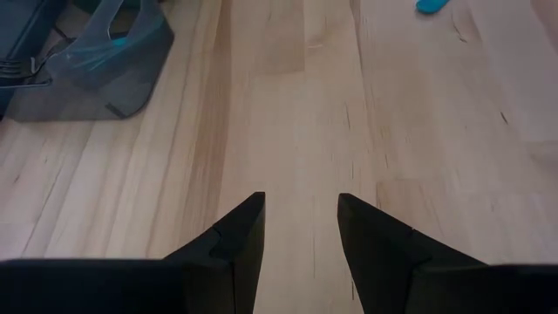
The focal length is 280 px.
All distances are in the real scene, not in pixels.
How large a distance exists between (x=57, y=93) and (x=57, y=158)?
0.218ft

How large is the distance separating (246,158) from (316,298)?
4.30 inches

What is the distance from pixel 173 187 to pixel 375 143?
0.156 meters

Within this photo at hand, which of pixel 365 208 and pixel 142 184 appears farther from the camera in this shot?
pixel 142 184

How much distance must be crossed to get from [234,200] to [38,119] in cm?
24.0

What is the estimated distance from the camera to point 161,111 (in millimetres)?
260

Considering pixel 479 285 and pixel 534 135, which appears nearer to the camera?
pixel 479 285

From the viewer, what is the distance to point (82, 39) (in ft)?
0.651

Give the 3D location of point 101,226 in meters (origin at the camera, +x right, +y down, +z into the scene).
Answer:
(-0.141, 0.053, 0.220)

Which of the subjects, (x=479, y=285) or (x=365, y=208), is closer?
(x=479, y=285)

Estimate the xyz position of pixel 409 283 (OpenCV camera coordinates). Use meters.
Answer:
(0.028, 0.027, 0.060)

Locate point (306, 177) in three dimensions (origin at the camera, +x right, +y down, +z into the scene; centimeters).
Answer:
(1.8, 1.3, 20.0)

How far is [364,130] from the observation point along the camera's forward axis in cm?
20.6

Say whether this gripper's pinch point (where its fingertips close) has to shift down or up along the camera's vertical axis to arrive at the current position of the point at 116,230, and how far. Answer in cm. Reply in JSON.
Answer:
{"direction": "down", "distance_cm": 3.6}

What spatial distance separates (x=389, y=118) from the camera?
0.206 m

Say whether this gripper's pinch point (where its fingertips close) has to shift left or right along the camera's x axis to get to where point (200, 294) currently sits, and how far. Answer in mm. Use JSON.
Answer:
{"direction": "left", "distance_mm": 22}

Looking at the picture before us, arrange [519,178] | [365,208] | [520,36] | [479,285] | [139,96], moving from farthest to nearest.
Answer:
[139,96] > [520,36] > [519,178] > [365,208] > [479,285]

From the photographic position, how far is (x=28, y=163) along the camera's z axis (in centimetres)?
27.0

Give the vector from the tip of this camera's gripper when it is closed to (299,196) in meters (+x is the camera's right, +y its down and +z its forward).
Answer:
(0.003, 0.007, 0.086)

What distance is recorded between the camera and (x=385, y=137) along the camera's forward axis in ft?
0.656

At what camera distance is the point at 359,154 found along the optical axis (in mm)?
199

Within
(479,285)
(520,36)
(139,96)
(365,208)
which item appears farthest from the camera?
(139,96)

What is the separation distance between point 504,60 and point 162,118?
0.279 meters

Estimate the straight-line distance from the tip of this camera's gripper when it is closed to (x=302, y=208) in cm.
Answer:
8.3

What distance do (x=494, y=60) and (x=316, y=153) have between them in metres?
0.150

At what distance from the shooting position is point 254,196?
10.1 centimetres

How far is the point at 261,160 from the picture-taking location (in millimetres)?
214
